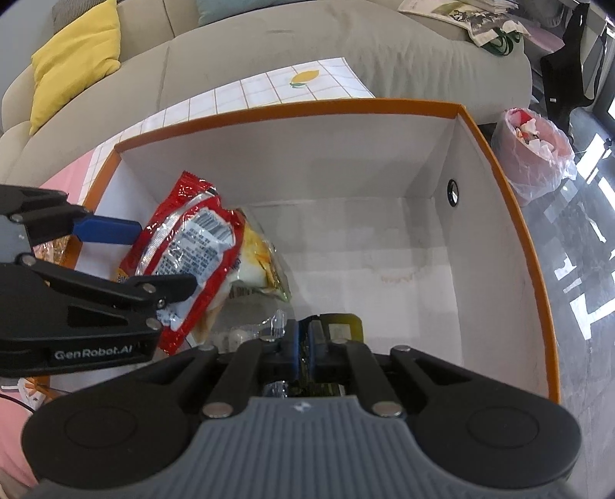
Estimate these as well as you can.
In this picture, how far from the camera is the bagged pink bin @ 534,154? Tell me briefly.
Answer:
The bagged pink bin @ 534,154 sits about 49.6 centimeters away.
Tell me how far into the scene the red snack bag @ 192,246 sits, measured from the camera. Tell me briefly.
Answer:
That's 16.6 centimeters.
Give the depth of the surface at 344,311 relative to the camera. Tell me briefly.
Answer:
The depth is 23.1 centimeters.
camera to the surface at 75,136 distance pls
Tell me briefly.
Answer:
About 48.6 centimeters.
